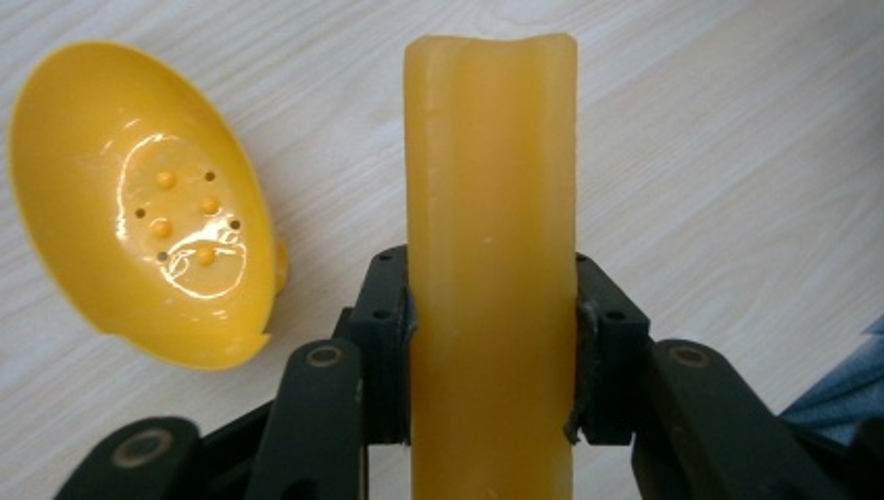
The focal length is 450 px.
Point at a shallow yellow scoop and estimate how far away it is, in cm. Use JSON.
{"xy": [136, 188], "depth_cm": 18.2}
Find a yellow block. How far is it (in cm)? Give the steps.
Position in the image: (488, 88)
Endpoints: (408, 268), (573, 267)
Apparent size = √((573 − 408)² + (268 − 267)²) = 165 px
Real size ≈ 3.1 cm
Distance = focal length × real size / apparent size = 450 × 3.1 / 165 = 8.5 cm
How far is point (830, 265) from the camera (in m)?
0.26
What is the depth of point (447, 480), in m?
0.09
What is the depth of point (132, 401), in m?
0.20
